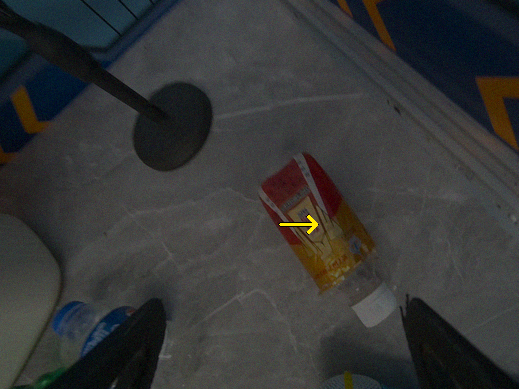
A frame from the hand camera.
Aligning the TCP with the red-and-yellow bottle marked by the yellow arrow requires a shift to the right.
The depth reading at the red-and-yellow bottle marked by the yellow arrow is 18.0 centimeters.
